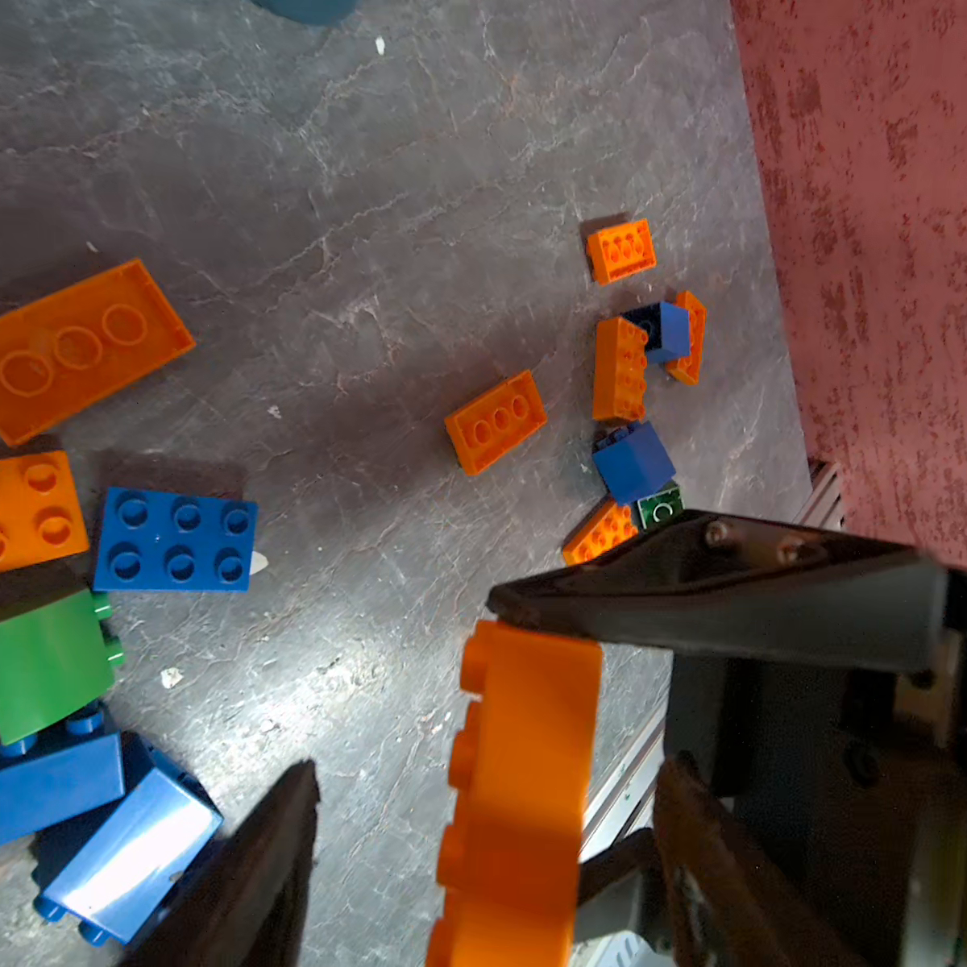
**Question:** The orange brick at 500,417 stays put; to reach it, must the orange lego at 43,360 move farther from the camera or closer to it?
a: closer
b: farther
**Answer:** b: farther

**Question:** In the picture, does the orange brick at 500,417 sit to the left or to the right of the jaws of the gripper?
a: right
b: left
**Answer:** a: right

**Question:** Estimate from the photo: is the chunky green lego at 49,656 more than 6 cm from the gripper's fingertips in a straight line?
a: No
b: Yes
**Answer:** b: Yes

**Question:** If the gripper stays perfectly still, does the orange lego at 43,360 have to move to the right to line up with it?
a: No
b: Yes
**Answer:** b: Yes

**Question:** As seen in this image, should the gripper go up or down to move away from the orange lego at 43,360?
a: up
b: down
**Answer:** b: down

